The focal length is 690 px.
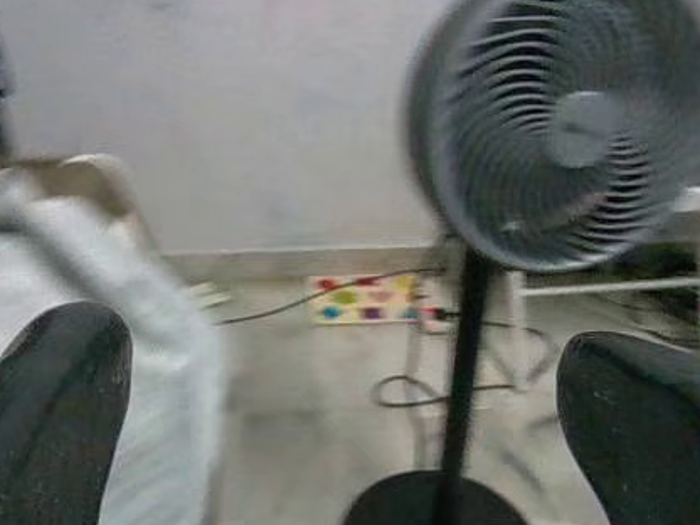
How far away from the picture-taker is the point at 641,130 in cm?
59.0

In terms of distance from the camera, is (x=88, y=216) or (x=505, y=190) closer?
(x=88, y=216)

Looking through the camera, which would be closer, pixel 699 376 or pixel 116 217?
pixel 699 376

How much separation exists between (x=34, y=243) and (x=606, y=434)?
24.3 cm

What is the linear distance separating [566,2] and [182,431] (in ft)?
1.46

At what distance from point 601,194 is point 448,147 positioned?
0.15 m

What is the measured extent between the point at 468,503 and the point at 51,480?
1038 mm

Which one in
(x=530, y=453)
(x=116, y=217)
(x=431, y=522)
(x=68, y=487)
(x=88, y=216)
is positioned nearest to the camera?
(x=68, y=487)

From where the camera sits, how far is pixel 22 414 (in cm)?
6.6

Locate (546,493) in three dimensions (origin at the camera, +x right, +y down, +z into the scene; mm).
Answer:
(308, 366, 1084)

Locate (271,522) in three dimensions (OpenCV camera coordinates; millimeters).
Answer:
(-118, 390, 1002)

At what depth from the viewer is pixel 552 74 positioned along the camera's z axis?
0.56 meters

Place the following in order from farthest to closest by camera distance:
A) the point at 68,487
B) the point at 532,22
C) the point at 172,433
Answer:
the point at 532,22
the point at 172,433
the point at 68,487

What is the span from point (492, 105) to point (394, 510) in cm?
67.1

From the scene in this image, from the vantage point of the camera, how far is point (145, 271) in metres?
0.33

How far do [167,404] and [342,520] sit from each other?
0.82 m

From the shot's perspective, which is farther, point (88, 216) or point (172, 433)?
point (88, 216)

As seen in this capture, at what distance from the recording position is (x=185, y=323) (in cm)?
33.6

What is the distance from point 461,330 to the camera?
0.79 m

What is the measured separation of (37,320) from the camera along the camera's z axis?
8.8cm

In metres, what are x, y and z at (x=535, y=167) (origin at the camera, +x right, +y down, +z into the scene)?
(0.153, -0.078, 0.584)

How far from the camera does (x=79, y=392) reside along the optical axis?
7.7 cm

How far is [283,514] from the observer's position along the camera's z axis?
1018mm
